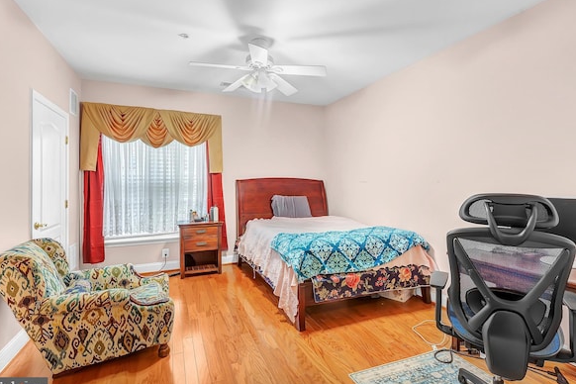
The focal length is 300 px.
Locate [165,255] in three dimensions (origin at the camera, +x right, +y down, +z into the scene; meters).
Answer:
(-1.74, 0.91, 4.31)

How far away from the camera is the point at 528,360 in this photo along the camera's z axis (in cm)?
129

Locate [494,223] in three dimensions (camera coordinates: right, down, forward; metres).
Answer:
(0.95, 0.14, 1.34)

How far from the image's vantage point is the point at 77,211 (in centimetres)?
379

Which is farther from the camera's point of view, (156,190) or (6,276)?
(156,190)

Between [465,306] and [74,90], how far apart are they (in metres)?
4.43

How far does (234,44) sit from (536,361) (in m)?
3.17

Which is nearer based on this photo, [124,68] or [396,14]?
[396,14]

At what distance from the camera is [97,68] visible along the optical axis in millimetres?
3530

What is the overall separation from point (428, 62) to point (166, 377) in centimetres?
369

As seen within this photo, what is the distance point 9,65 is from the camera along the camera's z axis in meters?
2.18

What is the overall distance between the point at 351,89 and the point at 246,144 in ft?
5.91

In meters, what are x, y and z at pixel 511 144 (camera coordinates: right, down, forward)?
(1.85, -0.39, 2.41)

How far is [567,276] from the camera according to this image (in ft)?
4.17

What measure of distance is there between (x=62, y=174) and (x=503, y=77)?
4.38 meters

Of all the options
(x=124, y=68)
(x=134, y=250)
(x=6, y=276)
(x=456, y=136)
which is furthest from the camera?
(x=134, y=250)

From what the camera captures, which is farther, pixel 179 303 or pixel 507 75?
pixel 179 303

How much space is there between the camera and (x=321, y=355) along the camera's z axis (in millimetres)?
2212

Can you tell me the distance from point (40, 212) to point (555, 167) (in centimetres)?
420

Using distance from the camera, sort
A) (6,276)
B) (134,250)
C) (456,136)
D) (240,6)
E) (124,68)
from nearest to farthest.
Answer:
(6,276), (240,6), (456,136), (124,68), (134,250)

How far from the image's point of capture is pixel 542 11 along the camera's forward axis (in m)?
2.18

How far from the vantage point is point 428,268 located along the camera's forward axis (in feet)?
10.0

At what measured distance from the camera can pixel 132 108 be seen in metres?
4.02
